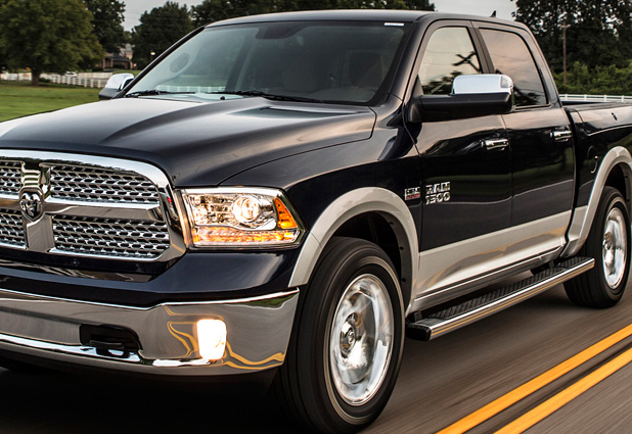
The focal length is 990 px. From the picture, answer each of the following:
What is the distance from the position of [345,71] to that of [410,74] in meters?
0.35

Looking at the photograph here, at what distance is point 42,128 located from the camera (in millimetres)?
4148

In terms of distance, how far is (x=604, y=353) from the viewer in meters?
5.77

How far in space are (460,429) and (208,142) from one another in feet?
5.60

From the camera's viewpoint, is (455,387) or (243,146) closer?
(243,146)

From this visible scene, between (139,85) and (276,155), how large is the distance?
2.07m

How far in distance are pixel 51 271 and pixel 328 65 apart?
2.02 m

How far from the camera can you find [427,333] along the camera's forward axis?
4703 millimetres

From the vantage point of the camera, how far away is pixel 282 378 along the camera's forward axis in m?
3.95

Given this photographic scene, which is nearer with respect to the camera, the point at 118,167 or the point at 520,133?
the point at 118,167

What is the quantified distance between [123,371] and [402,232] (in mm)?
1530

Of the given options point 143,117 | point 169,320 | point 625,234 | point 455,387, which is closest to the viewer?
point 169,320

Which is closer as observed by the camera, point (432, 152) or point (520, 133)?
point (432, 152)

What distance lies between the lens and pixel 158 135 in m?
3.96

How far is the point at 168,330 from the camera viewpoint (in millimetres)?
3619

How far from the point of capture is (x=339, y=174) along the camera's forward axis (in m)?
4.14

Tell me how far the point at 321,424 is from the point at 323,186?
98 centimetres

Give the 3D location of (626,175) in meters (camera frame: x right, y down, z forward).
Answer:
(2.33, -0.32, 7.50)

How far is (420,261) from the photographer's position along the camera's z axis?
4.77 meters

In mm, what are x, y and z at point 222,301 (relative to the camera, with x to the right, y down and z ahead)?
(-344, 312, 3626)

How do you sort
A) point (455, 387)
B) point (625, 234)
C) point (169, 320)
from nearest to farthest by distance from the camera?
1. point (169, 320)
2. point (455, 387)
3. point (625, 234)

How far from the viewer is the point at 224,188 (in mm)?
3751

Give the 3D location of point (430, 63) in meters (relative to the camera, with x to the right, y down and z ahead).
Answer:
(0.60, -0.81, 5.22)
